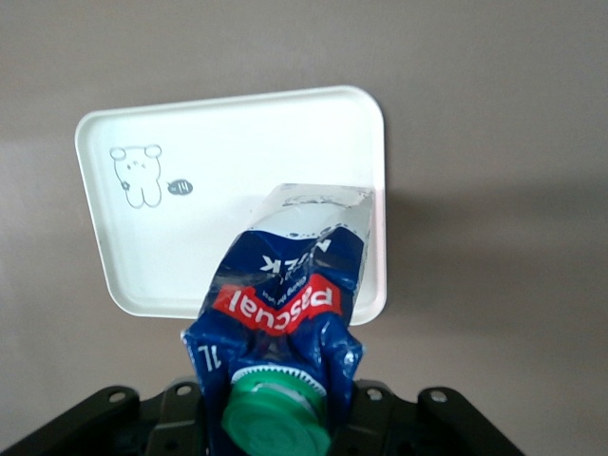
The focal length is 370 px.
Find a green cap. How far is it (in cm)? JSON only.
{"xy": [275, 423], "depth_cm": 10.4}
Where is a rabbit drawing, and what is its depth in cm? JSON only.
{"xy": [138, 174], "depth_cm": 38.1}
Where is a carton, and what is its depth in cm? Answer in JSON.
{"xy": [285, 295], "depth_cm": 13.7}
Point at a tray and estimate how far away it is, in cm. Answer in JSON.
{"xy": [208, 161], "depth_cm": 36.1}
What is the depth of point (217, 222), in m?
0.376
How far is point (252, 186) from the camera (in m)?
0.357
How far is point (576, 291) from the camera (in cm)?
31.8
